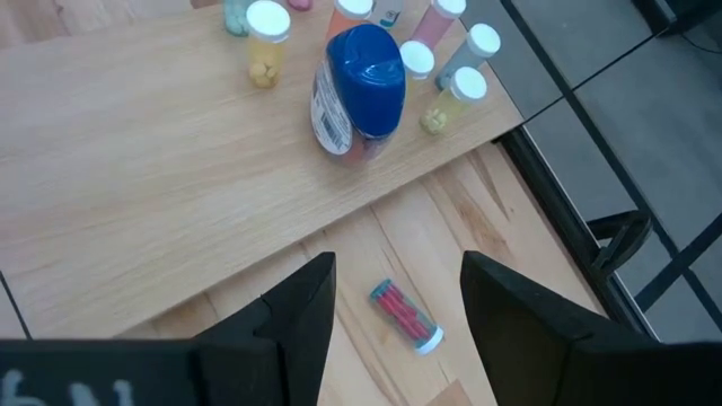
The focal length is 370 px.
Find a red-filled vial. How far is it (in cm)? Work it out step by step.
Pixel: (403, 314)
Edge pixels: (376, 287), (436, 346)
Span in pixels = sqrt((436 - 376)^2 + (346 - 287)^2) = 84 px
Actual span: about 6.5 cm
Distance from the camera = focal length * actual span / span in pixels = 370 * 6.5 / 84 = 28.6 cm
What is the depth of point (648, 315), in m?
1.51
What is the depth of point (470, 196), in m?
0.37
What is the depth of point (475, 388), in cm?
31.4
